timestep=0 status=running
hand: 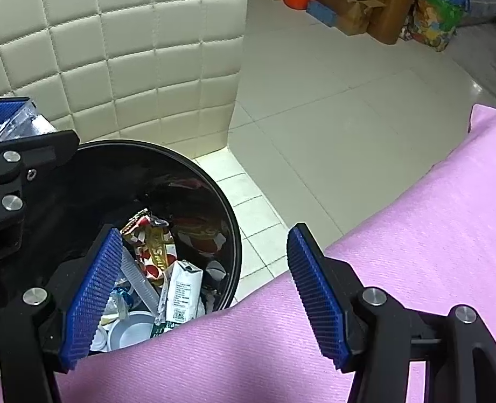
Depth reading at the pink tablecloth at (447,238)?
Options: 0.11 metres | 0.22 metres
0.22 metres
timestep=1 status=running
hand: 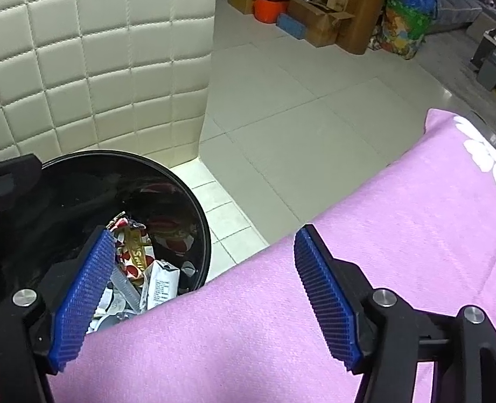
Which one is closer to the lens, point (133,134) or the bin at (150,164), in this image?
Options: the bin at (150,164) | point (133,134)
the bin at (150,164)
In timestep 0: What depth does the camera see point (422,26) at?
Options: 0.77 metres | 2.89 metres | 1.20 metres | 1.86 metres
1.86 metres
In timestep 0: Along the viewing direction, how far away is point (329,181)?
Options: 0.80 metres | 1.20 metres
1.20 metres
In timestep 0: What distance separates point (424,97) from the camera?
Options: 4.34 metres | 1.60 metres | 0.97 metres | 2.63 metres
1.60 metres
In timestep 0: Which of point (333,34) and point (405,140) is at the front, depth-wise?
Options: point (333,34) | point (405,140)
point (405,140)
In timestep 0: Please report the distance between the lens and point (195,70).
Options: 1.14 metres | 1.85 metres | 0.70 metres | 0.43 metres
0.43 metres
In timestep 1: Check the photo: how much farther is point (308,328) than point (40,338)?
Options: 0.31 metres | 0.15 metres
0.15 metres
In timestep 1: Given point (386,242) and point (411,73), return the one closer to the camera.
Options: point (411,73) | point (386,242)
point (386,242)
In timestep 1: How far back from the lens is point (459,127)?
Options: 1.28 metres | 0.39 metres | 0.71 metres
0.39 metres
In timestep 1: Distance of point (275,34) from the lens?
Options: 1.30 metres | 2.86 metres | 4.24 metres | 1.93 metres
1.93 metres
